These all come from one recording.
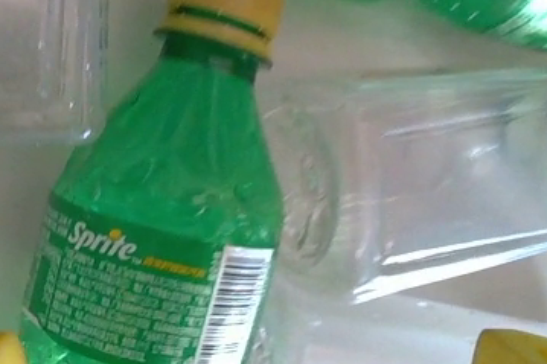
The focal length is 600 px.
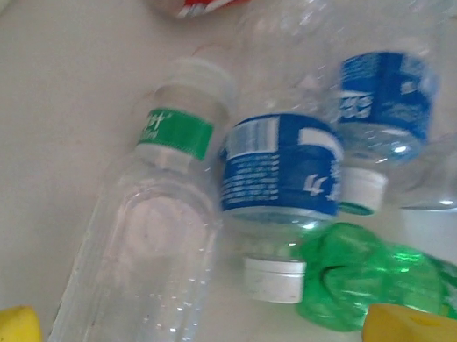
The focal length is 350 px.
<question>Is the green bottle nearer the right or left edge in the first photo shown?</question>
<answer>left</answer>
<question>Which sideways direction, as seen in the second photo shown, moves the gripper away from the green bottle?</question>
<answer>left</answer>
